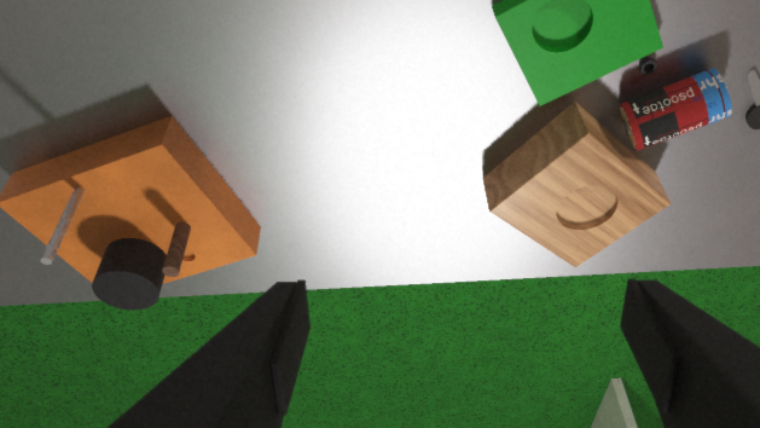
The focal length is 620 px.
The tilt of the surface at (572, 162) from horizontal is 0 degrees.
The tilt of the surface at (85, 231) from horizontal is 0 degrees.
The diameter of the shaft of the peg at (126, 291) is 42 millimetres.
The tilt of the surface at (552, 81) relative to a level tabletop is 0 degrees.
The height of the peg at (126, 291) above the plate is 30 millimetres.
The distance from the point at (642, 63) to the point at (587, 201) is 99 millimetres.
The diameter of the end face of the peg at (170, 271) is 10 millimetres.
